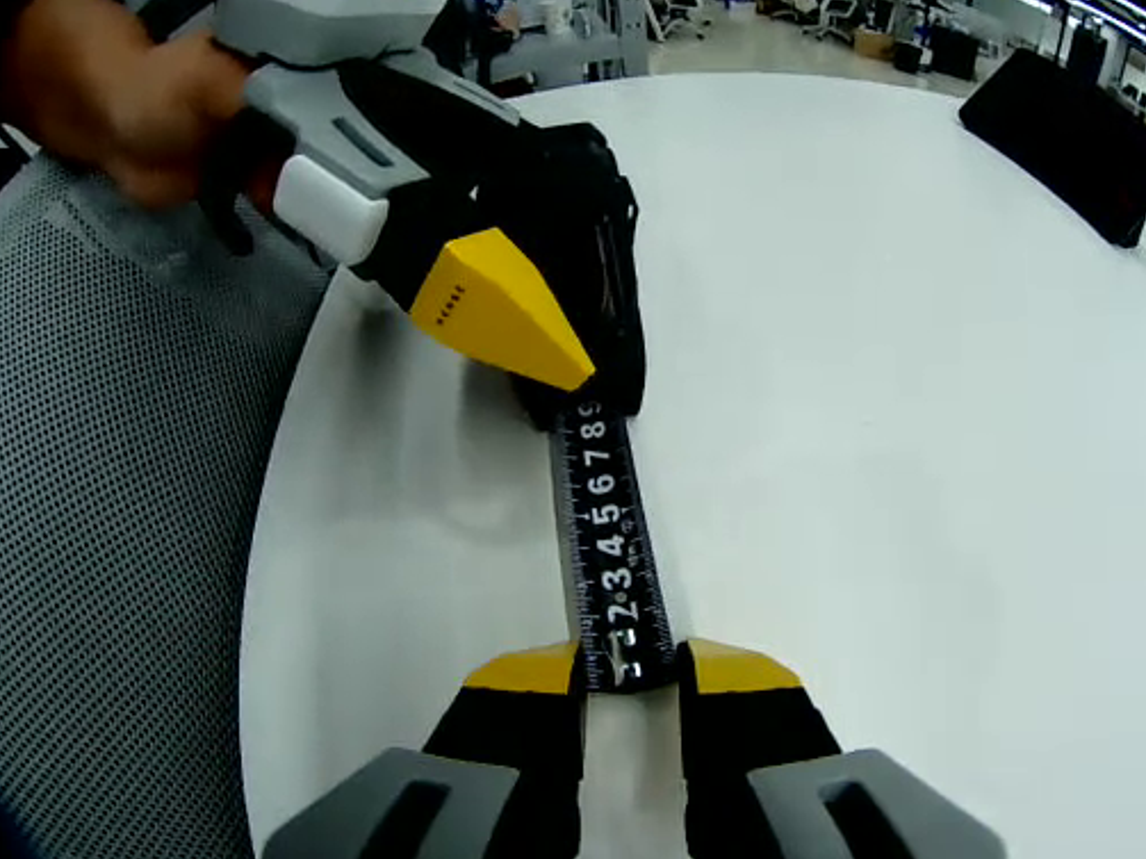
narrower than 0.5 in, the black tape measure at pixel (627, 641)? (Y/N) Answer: N
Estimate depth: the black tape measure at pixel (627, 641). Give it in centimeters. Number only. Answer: 11.5
